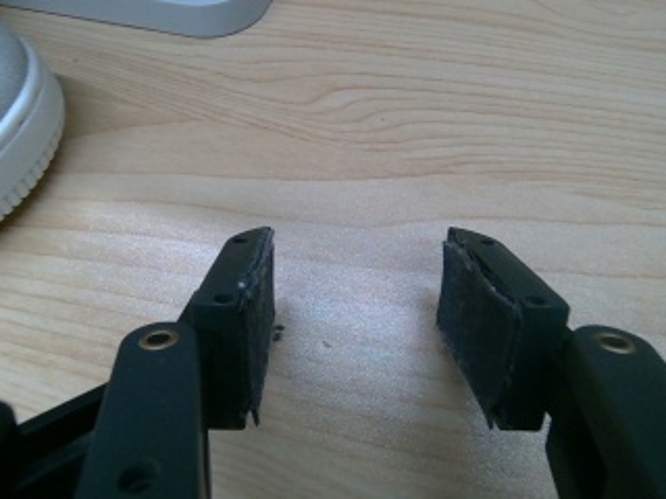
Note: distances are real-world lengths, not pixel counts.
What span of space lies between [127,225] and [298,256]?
0.160ft

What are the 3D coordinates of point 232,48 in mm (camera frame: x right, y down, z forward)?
(-36, -72, 162)

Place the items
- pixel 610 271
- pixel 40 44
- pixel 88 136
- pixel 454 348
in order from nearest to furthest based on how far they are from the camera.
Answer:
1. pixel 454 348
2. pixel 610 271
3. pixel 88 136
4. pixel 40 44

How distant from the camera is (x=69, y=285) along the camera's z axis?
0.376ft

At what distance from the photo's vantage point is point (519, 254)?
12.0 centimetres

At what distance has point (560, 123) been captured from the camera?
143 mm

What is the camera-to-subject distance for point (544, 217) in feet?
0.413

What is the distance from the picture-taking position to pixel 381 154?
0.137 m

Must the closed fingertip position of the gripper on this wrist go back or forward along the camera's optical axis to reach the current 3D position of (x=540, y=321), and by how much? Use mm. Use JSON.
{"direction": "back", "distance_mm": 47}

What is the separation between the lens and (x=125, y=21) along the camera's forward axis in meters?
0.168

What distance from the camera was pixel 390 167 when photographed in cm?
13.4

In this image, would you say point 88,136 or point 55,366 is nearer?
point 55,366

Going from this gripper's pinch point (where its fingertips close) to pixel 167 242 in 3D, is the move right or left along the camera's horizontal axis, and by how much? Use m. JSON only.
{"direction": "left", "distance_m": 0.051}

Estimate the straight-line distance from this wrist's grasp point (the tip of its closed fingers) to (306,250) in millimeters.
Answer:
16

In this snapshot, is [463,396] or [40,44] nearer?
[463,396]

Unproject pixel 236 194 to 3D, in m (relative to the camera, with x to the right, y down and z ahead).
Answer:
(-0.028, -0.016, 0.129)

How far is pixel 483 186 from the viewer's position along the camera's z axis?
13.1 centimetres

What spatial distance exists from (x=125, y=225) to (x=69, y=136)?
0.043m

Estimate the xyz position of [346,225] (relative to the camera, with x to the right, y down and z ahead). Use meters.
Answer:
(0.004, -0.007, 0.124)

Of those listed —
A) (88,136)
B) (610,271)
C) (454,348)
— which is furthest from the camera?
(88,136)

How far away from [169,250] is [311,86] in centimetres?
7.3

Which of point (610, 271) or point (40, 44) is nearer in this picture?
point (610, 271)

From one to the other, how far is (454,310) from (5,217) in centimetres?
12.4

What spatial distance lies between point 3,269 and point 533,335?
12.8 centimetres

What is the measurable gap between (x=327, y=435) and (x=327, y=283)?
0.119ft

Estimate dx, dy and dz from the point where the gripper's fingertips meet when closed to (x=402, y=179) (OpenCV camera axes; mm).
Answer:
(14, -27, 19)

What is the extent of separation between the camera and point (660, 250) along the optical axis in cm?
12.1
